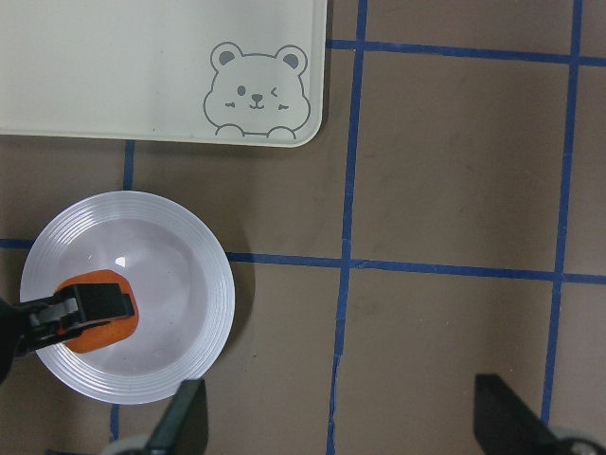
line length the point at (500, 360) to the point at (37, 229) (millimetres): 535
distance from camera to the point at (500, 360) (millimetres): 493
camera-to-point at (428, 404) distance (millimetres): 494
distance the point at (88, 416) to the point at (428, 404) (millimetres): 382
